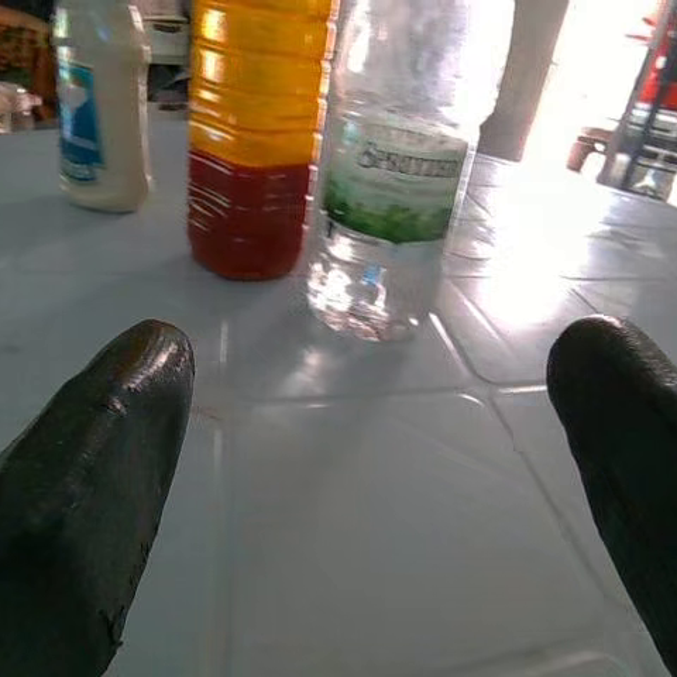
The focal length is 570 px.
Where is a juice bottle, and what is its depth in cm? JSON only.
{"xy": [258, 134], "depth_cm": 25.9}
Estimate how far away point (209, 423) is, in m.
0.20
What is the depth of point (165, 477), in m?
0.09
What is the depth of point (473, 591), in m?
0.15
